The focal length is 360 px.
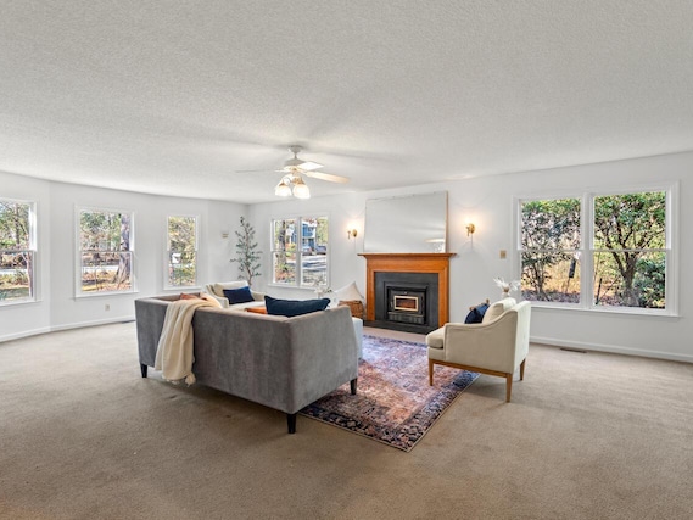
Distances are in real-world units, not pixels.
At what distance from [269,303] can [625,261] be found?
4.69 m

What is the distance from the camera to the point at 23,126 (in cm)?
328

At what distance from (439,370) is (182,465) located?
2.77 meters

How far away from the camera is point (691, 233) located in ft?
14.7

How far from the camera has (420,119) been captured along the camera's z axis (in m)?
3.27

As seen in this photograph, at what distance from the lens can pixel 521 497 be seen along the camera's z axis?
2027mm

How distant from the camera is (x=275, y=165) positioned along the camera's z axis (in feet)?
15.8

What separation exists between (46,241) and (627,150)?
8369 millimetres

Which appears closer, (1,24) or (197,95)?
(1,24)

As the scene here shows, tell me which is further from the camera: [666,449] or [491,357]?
[491,357]

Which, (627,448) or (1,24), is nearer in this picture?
(1,24)

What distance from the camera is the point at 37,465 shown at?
222 cm

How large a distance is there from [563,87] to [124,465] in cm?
394

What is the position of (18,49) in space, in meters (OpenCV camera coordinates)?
(-1.92, -1.23, 2.06)

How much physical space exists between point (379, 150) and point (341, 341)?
7.44ft

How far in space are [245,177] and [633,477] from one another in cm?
537

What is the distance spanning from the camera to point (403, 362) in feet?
14.4

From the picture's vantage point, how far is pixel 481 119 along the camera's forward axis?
330 cm

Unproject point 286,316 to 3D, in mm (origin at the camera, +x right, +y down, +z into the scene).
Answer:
(-542, 502, 3231)

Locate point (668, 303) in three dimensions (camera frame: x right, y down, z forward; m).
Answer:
(4.00, 0.54, 4.62)

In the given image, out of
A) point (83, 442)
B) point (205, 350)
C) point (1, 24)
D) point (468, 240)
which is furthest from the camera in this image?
point (468, 240)

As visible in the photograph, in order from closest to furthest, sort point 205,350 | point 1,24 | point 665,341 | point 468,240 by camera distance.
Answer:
point 1,24 → point 205,350 → point 665,341 → point 468,240

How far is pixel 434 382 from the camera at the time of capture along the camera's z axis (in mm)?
3699
